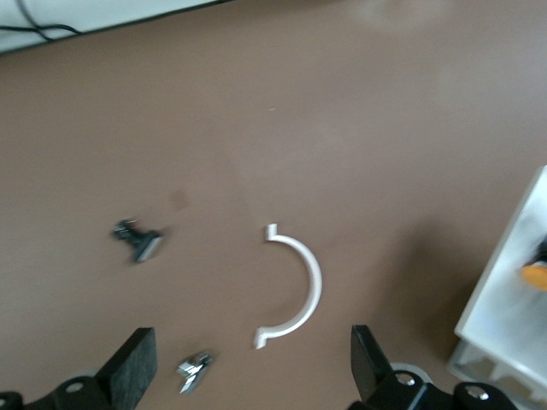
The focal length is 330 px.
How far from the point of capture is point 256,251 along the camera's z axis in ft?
1.765

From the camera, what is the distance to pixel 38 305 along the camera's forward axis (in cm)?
46.1

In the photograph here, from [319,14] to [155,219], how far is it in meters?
0.454

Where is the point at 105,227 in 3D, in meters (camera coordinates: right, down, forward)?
(-0.252, 0.028, 0.487)

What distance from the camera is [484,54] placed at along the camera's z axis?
666mm

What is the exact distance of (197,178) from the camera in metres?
0.522

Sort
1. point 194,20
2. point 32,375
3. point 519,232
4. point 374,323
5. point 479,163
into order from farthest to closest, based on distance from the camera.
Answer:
point 479,163, point 374,323, point 194,20, point 32,375, point 519,232

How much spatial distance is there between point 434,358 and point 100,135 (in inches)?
26.93

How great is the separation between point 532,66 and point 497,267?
549 mm

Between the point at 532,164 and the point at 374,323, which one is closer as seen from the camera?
the point at 374,323

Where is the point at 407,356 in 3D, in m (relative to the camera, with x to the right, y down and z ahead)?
(0.236, 0.266, 0.591)

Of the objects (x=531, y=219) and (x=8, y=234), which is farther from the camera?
(x=8, y=234)

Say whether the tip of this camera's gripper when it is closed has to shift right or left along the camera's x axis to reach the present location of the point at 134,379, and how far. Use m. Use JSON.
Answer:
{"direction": "left", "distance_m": 0.045}

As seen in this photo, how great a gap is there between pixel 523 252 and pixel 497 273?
0.158 feet

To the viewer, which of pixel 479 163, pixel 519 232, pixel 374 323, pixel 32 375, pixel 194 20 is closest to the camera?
pixel 519 232

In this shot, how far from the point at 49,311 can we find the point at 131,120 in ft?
0.983

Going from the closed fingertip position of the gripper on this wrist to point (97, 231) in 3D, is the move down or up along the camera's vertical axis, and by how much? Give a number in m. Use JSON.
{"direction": "up", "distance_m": 0.029}

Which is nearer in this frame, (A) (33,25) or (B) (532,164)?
(A) (33,25)

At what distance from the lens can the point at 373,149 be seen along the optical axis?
59.7 centimetres

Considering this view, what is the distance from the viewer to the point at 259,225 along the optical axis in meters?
0.541

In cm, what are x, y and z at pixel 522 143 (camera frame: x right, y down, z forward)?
(50.8, -13.4, 67.7)

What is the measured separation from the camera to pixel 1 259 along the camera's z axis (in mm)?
454

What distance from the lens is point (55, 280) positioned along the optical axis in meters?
0.468

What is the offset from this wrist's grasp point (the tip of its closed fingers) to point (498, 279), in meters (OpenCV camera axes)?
(0.282, 0.024, 0.236)

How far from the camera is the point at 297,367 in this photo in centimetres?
54.3

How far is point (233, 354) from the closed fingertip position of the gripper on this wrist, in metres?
0.398

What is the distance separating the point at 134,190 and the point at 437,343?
1.942 ft
